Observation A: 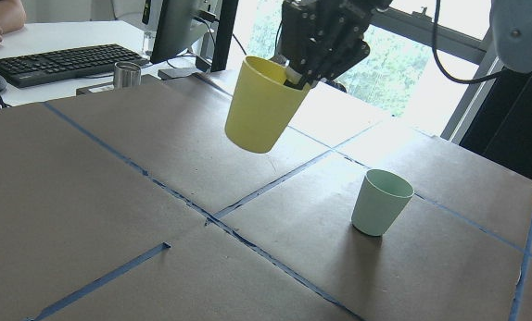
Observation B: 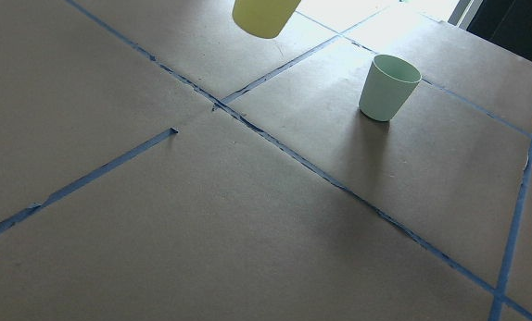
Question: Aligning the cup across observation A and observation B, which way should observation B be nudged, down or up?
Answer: down

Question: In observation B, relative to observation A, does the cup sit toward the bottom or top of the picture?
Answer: top

